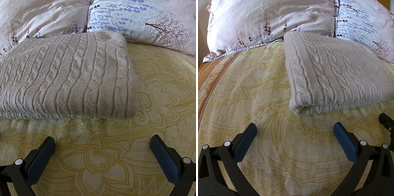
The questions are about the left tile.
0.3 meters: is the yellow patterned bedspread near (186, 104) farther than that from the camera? No
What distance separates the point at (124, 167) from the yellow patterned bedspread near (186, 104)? 13 centimeters
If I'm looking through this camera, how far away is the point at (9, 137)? 11 centimeters
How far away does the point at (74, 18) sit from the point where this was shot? 26 centimeters
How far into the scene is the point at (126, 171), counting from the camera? 9 centimeters
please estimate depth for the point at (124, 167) 9 centimeters
